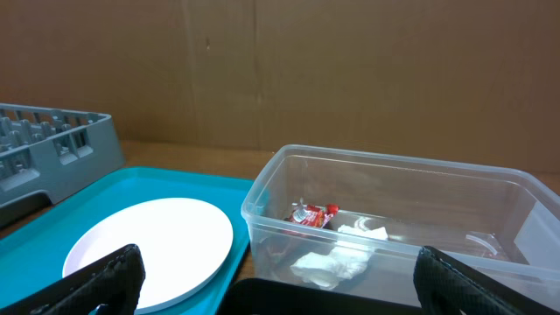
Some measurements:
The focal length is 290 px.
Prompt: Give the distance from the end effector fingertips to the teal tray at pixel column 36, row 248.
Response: 16.2 inches

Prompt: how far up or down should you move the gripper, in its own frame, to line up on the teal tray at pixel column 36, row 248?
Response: down by 7.2 inches

